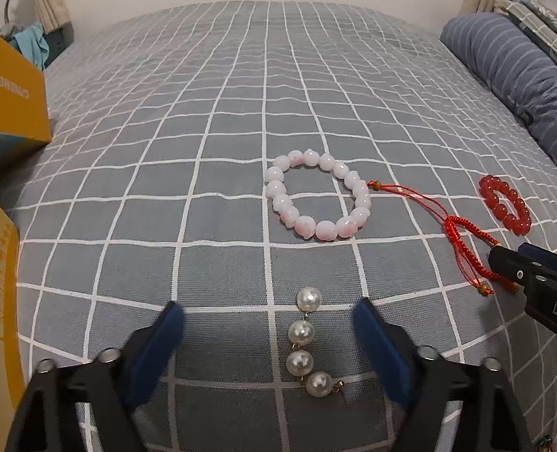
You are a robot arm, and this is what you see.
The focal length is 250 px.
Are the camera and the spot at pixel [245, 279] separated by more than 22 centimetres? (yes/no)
No
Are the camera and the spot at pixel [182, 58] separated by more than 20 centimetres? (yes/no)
Yes
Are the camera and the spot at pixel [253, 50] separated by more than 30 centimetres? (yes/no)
Yes
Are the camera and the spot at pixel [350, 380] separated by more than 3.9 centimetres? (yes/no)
Yes
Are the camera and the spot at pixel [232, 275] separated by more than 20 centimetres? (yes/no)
No
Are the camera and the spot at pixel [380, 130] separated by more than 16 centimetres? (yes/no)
Yes
